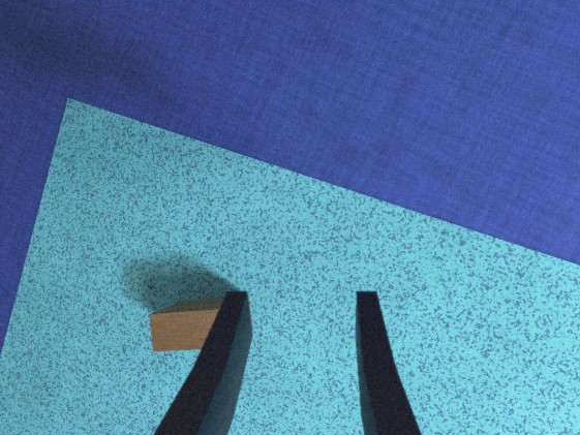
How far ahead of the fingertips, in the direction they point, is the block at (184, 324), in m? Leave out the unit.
0.082
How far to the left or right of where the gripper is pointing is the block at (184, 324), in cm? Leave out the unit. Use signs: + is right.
-8.1
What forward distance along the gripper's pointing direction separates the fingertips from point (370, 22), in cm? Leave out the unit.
17.2
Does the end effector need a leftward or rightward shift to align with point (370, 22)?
right
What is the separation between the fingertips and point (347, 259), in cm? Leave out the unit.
12.1
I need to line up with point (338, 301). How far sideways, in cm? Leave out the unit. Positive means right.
+1.4
